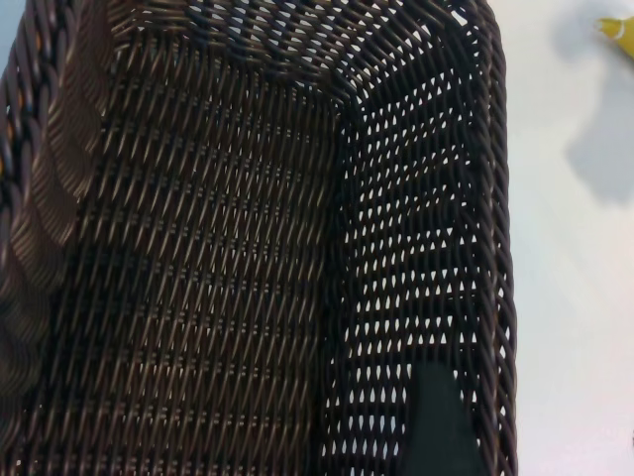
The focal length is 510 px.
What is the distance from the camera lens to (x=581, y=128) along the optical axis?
1.557 feet

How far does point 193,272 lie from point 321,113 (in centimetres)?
13.8

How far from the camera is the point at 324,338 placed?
1.002ft

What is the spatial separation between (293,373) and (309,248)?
0.243 ft

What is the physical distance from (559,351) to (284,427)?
23.6 cm

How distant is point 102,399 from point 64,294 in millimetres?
52

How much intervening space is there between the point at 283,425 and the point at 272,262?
3.55 inches

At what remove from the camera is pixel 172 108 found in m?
0.290

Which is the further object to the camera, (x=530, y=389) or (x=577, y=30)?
(x=577, y=30)

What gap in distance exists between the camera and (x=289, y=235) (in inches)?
12.18

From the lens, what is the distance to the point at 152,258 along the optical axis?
26.6 centimetres

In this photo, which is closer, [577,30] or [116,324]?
[116,324]

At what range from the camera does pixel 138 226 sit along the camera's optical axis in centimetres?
26.6

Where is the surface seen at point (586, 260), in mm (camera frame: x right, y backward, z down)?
(224, -438, 30)

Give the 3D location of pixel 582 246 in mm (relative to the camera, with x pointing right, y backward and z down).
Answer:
(221, -439, 18)

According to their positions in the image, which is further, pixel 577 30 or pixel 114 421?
pixel 577 30

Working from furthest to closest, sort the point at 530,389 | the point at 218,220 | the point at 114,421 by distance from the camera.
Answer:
the point at 530,389
the point at 218,220
the point at 114,421

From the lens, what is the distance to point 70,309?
0.242m

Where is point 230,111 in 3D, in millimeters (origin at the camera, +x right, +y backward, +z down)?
(-56, -308, -68)

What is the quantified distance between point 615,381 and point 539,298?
100 mm

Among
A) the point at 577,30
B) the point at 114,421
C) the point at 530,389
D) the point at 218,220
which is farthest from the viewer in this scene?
the point at 577,30

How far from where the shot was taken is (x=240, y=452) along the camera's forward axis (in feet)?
0.870

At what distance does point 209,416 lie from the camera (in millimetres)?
262
